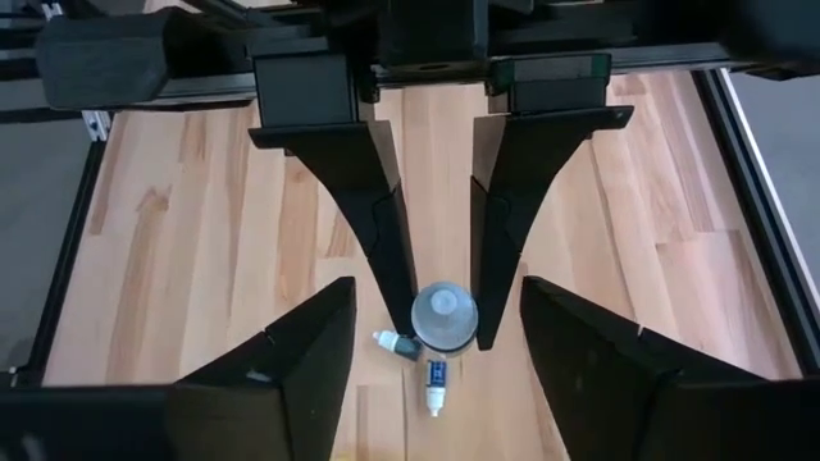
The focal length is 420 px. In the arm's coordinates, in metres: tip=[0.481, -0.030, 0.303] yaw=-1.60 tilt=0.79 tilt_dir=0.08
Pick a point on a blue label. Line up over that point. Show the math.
Blue label: pixel (437, 366)
Going straight down, the gripper lands at: (448, 298)
Offset right in the image: about -0.017 m
Offset up in the image: about 0.012 m (measured parallel to the ground, though from here the point appears below the landing spot)
Image right, in the arm's axes = (cos(yaw), sin(yaw)) = (cos(-1.60), sin(-1.60)) = (-0.029, -1.000)
Image up, in the arm's axes = (-sin(yaw), cos(yaw)) = (1.000, -0.029)
Move = offset right * image right + offset up * image up = -0.017 * (-0.029, -1.000) + 0.012 * (1.000, -0.029) = (0.012, 0.017) m
Target = tip + move = (0.481, -0.030) + (0.012, 0.017) = (0.493, -0.013) m
Length of the move = sqrt(0.012^2 + 0.017^2) = 0.021 m
Lined up already (within 0.02 m)? 0.021 >= 0.02, so no
